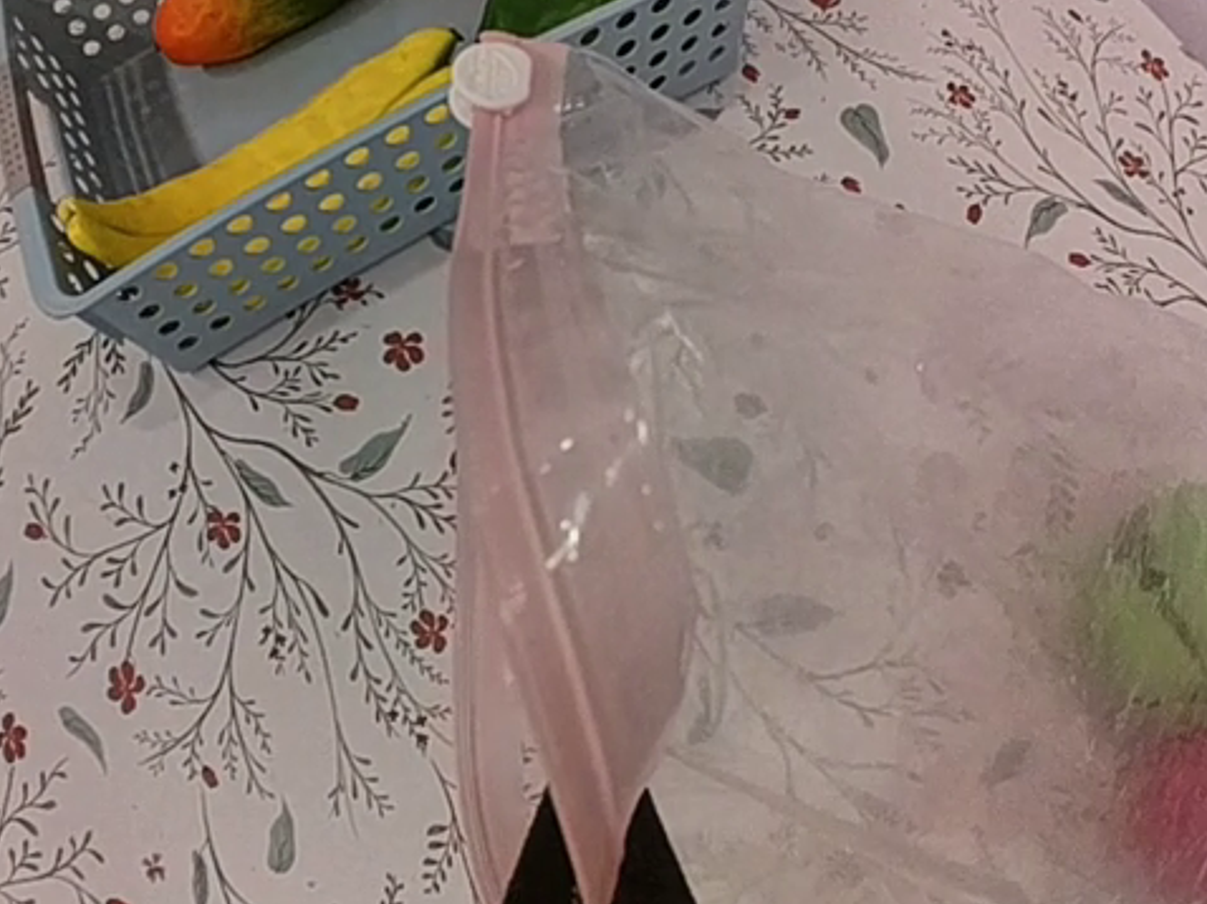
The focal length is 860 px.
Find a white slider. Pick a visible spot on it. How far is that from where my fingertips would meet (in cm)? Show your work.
Where the fingertips would meet: pixel (595, 800), depth ≈ 9.3 cm
White slider: pixel (493, 74), depth ≈ 15.1 cm
Forward = object depth - fingertip depth = 15.1 - 9.3 = 5.8 cm
Right of the fingertips ≈ -1.8 cm
Down from the fingertips ≈ -10.5 cm
Distance = √(forward² + right² + down²) = √(5.8² + (-1.8)² + (-10.5)²) = 12.1 cm
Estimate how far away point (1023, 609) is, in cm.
26.6
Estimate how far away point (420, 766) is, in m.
0.263
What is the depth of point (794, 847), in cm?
24.1
